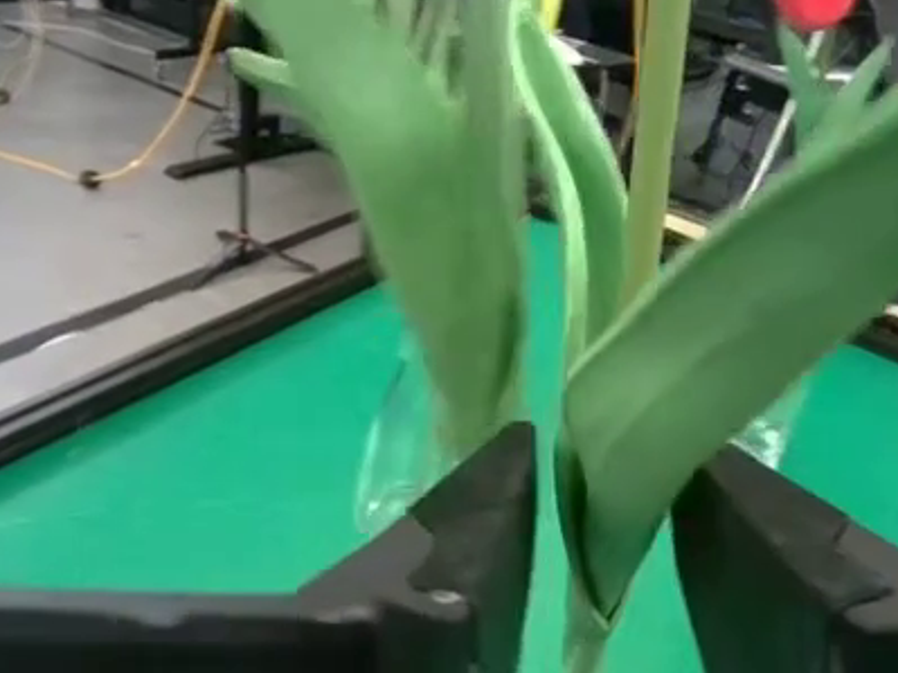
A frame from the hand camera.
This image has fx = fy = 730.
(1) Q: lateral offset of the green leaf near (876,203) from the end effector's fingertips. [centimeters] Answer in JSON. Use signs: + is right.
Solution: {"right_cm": 2.3}
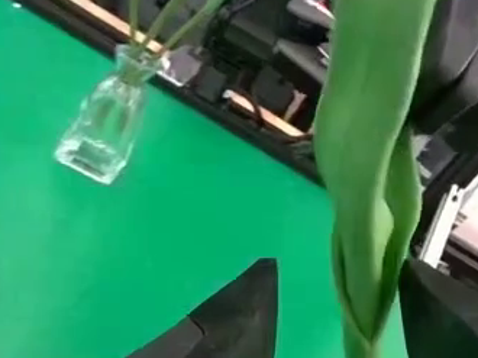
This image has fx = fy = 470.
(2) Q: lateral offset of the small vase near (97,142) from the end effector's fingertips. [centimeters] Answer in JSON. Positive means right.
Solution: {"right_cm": -17.4}
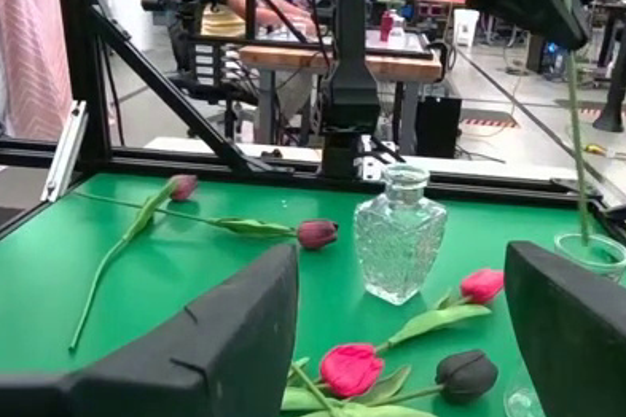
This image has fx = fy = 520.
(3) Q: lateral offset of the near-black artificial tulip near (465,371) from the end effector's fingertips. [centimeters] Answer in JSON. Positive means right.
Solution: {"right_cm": 7.5}
